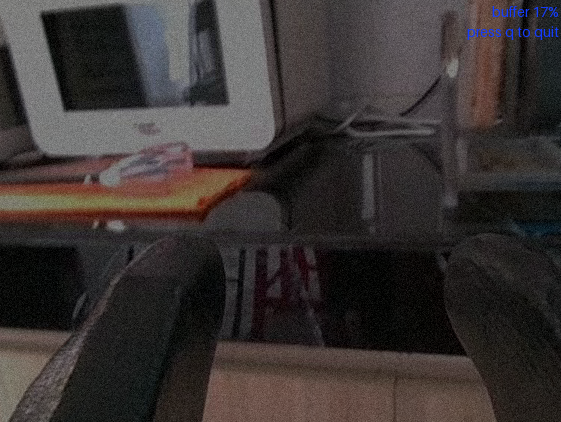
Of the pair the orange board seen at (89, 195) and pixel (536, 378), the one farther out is the orange board seen at (89, 195).
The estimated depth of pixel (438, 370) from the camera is 45.5 cm.
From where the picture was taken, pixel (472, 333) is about 9.4 cm away.
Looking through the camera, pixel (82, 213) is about 56.1 cm away.
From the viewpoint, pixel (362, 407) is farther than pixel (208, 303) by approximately 39.8 cm.
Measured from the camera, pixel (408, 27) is 90.5 cm away.
